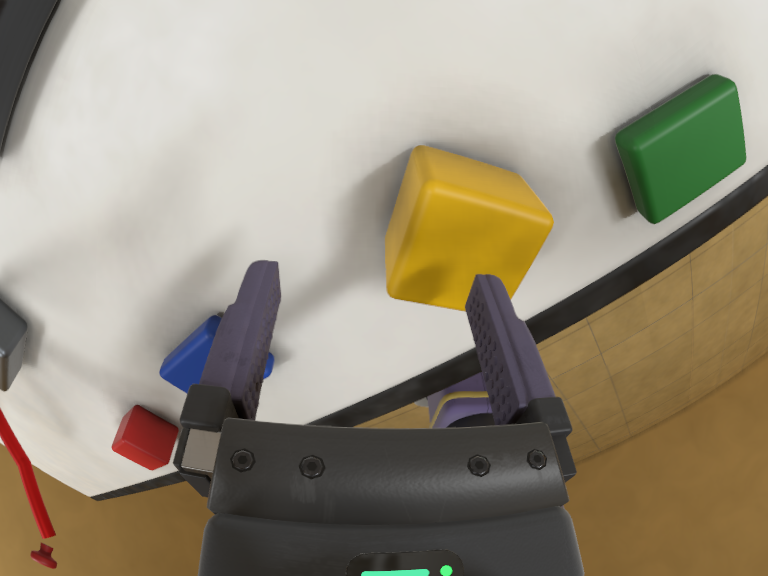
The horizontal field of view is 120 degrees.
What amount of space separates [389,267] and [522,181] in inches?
3.01

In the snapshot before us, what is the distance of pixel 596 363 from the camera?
172.1 cm

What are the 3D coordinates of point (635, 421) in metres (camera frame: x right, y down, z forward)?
(1.982, 1.052, 2.287)

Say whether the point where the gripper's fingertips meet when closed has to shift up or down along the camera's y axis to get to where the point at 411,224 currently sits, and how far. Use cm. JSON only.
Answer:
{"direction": "up", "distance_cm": 2.4}

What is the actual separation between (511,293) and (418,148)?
79 millimetres

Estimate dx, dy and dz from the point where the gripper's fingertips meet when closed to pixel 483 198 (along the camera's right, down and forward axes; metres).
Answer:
(0.040, -0.033, 0.003)

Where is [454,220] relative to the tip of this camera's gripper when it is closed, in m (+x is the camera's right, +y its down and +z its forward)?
(0.030, -0.025, 0.007)

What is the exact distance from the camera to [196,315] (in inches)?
9.36

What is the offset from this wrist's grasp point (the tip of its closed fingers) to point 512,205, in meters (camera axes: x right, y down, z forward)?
(0.053, -0.031, 0.005)

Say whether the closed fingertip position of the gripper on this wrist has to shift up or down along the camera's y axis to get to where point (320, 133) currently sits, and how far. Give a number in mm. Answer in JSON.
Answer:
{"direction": "up", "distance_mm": 72}

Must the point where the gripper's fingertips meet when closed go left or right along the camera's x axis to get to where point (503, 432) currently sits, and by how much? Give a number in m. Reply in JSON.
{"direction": "right", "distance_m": 0.027}

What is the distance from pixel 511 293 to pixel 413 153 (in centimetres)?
7.9

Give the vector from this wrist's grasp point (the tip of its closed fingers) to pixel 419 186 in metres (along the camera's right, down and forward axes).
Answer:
(0.016, -0.037, 0.004)

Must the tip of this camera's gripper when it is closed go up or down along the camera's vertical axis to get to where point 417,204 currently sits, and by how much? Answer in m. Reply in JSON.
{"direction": "up", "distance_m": 0.030}

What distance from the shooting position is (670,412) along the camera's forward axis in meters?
2.286

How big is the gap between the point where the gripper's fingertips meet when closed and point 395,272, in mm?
27

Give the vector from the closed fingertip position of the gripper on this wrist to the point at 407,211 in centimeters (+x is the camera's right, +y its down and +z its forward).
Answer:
(1.2, -3.0, 1.8)

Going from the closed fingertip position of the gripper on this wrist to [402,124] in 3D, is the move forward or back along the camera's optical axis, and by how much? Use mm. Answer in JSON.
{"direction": "forward", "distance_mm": 29}

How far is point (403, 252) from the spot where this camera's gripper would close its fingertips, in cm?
2.5

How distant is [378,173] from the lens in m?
0.176
